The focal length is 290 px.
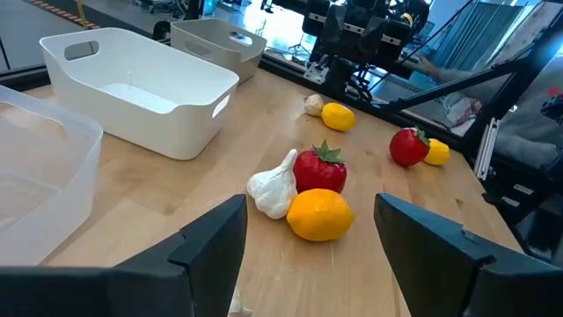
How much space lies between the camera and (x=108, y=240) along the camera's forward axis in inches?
9.17

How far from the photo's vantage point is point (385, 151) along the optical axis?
22.02 inches

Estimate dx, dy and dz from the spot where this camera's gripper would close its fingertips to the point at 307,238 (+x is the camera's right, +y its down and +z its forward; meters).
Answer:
(0.014, 0.060, 0.184)

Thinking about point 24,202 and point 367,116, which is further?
point 367,116

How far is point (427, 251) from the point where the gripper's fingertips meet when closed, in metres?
0.045

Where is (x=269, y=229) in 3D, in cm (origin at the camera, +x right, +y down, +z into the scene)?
(-1.5, 7.2, 30.1)

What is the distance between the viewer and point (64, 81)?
30.6 cm

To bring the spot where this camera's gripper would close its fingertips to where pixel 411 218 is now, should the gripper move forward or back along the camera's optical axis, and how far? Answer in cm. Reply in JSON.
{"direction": "back", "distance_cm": 2.8}

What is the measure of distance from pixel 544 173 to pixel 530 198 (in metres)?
0.066

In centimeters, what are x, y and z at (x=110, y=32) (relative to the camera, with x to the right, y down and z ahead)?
(-23.7, -17.6, 38.6)

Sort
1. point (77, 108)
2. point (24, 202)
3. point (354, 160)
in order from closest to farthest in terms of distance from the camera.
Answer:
1. point (24, 202)
2. point (77, 108)
3. point (354, 160)

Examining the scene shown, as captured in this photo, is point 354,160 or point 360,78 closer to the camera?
point 354,160

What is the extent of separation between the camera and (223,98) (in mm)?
347

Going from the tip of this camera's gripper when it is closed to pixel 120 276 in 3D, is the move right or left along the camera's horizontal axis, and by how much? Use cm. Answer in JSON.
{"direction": "left", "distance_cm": 3.2}

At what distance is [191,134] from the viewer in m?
0.323

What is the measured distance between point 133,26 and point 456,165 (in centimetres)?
345.6

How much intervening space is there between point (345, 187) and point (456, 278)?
0.350 m

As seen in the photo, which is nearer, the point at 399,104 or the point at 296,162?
the point at 296,162

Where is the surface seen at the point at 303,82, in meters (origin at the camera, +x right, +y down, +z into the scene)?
(0.048, -0.198, 0.716)

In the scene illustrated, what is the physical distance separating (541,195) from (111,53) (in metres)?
0.917

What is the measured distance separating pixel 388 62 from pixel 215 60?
1.050ft

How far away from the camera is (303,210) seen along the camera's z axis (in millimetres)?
288

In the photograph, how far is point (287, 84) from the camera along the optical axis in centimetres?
69.3

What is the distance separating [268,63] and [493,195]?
0.568 m

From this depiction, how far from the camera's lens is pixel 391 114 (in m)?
0.706

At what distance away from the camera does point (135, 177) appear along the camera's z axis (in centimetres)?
29.8

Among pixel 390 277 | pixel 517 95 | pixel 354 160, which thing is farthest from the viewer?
pixel 517 95
